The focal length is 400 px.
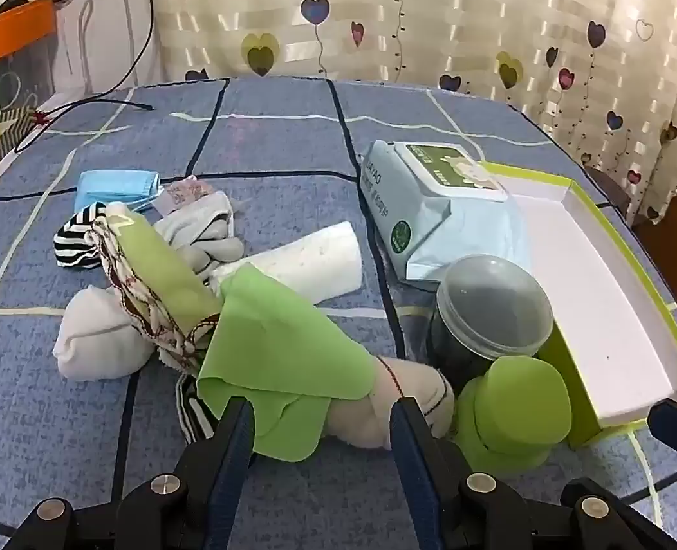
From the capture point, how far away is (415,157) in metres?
0.293

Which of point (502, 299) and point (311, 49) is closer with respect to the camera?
point (502, 299)

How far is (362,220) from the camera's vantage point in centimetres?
33.0

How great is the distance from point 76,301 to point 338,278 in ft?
0.528

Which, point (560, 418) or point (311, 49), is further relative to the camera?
point (311, 49)

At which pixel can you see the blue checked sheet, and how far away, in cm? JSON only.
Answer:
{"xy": [0, 390], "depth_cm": 18.3}

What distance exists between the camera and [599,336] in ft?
0.895

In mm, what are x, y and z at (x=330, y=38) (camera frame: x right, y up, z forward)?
(-8, 388, 566)

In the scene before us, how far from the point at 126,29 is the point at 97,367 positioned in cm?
69.0

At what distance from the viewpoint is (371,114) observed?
1.646 ft

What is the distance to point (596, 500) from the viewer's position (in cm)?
6.3

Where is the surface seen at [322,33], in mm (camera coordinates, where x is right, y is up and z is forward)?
(-20, 390, 553)

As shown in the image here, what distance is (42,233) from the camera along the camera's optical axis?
287mm

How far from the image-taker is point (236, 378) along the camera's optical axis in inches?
6.59

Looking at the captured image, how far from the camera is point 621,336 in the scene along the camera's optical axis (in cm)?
27.7

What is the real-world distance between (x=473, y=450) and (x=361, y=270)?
0.139m

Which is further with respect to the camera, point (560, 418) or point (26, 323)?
point (26, 323)

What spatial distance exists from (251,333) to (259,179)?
0.220m

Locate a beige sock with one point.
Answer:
[385, 404]
